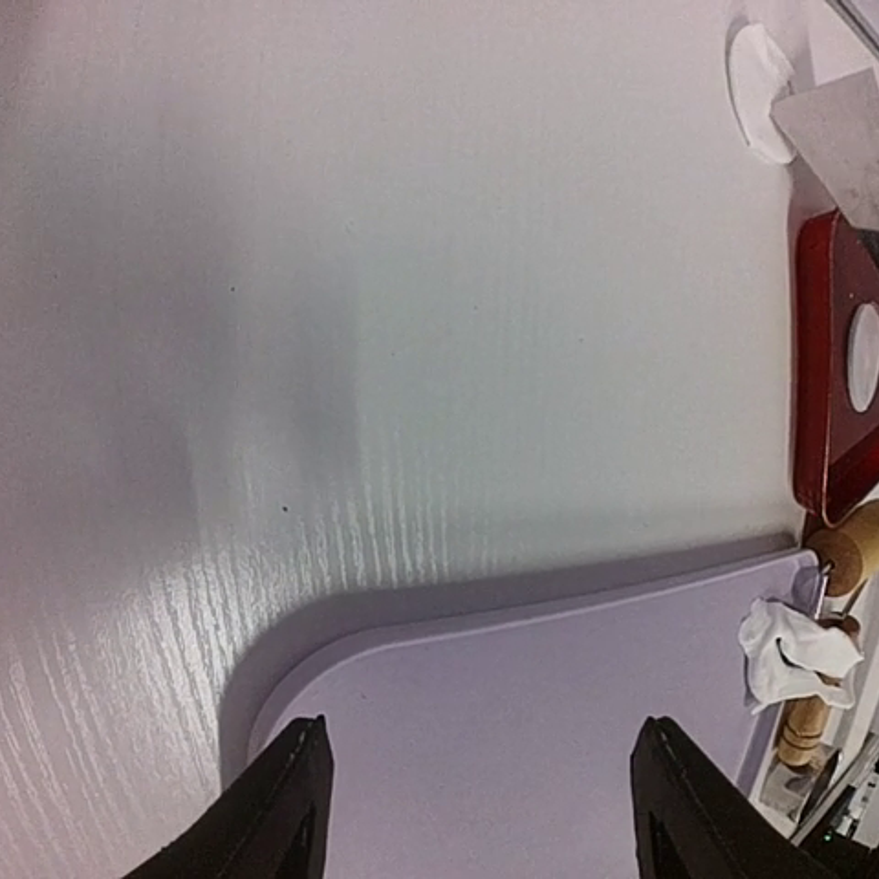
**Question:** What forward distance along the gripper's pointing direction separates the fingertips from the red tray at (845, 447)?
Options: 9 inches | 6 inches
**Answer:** 9 inches

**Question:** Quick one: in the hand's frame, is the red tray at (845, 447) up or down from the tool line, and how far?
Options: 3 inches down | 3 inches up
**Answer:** 3 inches down

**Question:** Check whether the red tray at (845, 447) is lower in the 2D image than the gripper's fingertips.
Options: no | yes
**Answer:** no

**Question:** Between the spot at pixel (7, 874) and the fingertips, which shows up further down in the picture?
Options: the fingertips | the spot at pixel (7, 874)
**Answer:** the spot at pixel (7, 874)

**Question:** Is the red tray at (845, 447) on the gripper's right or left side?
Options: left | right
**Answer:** right

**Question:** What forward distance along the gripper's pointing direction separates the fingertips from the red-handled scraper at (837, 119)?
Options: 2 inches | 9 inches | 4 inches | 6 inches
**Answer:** 9 inches

